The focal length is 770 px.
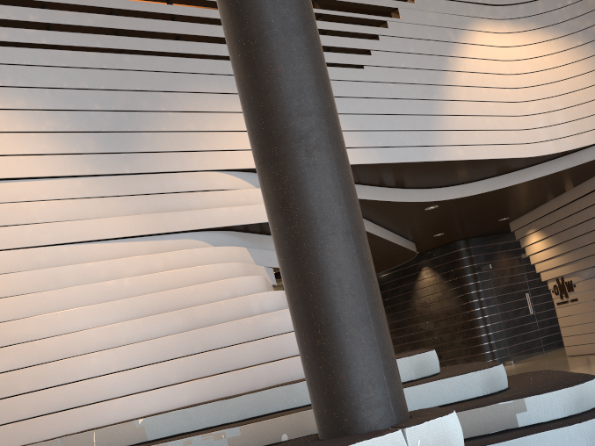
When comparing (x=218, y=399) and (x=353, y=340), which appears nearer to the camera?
(x=353, y=340)

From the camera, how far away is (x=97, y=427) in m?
5.26

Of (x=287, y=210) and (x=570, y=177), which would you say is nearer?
(x=287, y=210)

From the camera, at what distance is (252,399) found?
198 inches

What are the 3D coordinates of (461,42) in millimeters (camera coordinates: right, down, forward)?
(1979, -2137, 9754)

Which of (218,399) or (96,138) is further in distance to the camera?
(96,138)

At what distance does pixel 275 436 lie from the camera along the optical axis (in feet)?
15.6

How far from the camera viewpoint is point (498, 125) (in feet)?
32.1

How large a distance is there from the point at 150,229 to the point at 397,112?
3450mm

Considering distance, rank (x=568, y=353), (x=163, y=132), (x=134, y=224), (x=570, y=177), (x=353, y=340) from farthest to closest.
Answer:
(x=568, y=353), (x=570, y=177), (x=163, y=132), (x=134, y=224), (x=353, y=340)

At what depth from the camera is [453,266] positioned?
1589cm

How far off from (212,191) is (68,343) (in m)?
2.08

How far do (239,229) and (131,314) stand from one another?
172 cm

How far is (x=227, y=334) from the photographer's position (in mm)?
5609

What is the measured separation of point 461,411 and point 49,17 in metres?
4.60

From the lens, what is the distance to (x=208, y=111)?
7.30m

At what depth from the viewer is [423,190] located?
1034 centimetres

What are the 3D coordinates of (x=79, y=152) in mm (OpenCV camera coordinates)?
(-1743, -551, 6417)

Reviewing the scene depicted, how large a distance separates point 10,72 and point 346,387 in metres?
4.50

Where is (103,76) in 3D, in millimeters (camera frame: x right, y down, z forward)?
(-1607, -1189, 6745)

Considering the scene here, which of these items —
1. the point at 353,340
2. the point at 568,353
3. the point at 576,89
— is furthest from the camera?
the point at 568,353

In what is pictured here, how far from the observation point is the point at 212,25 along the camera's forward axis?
7578 millimetres

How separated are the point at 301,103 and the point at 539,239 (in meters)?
11.7
